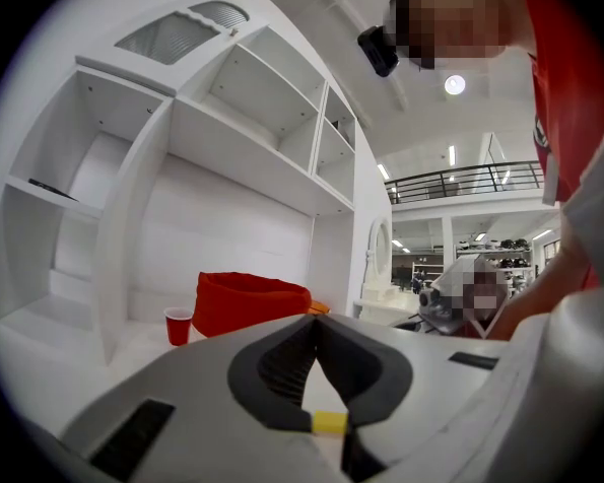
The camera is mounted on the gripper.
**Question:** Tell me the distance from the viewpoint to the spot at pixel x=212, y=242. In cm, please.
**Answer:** 45.0

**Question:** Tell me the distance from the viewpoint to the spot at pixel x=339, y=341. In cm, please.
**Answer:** 7.9

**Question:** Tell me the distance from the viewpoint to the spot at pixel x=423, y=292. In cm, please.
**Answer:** 16.0

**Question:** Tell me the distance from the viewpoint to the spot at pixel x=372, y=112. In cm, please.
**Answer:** 300.7

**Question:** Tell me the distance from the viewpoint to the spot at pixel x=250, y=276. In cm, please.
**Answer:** 30.7

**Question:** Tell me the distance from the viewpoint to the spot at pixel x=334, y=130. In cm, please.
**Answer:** 54.7

